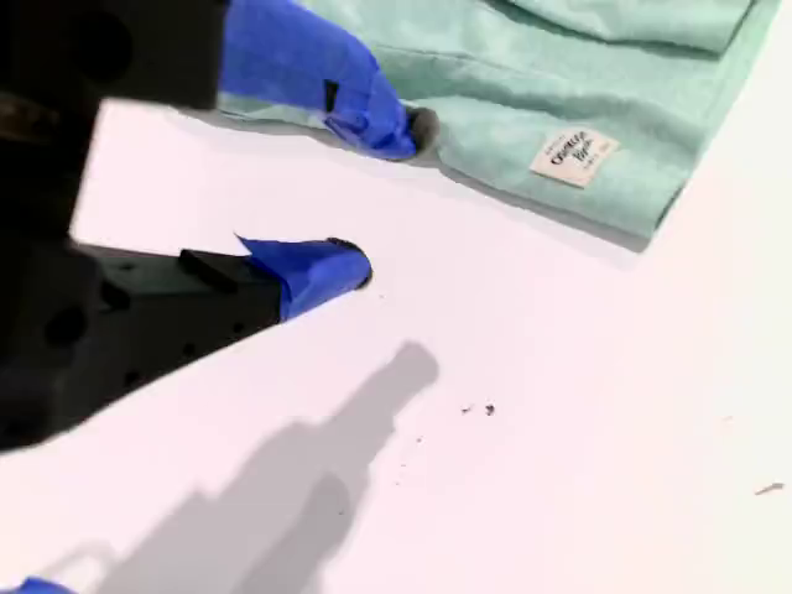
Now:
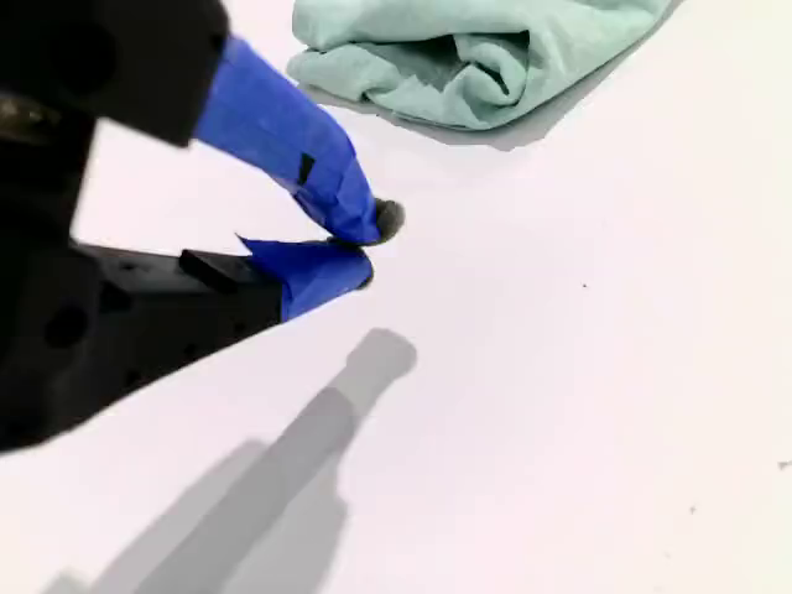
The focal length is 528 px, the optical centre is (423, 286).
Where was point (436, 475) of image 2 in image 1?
[263, 449]
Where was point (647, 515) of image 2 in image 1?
[388, 463]
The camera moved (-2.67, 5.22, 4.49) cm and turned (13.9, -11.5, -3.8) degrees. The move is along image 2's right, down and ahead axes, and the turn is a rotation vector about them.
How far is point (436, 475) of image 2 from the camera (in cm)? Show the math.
In image 1: (263, 449)
Lens distortion: too large to triangulate
Estimated depth ≈ 12.3 cm
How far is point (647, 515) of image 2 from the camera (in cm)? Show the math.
In image 1: (388, 463)
Lens distortion: too large to triangulate
Estimated depth ≈ 10.2 cm
